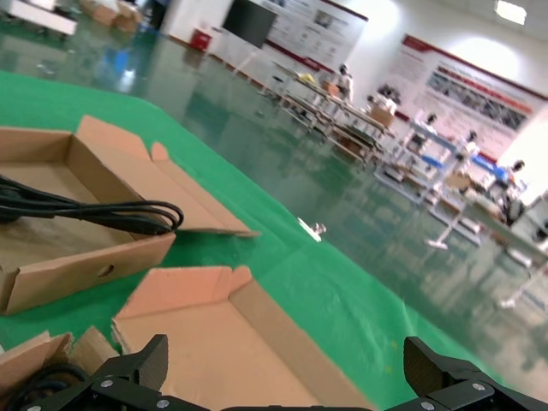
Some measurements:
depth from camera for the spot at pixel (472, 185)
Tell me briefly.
Depth: 306.7cm.

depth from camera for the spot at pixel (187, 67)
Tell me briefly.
Depth: 522.5cm.

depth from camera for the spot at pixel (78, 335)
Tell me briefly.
Depth: 30.1cm.

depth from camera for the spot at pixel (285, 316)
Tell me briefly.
Depth: 43.0cm.

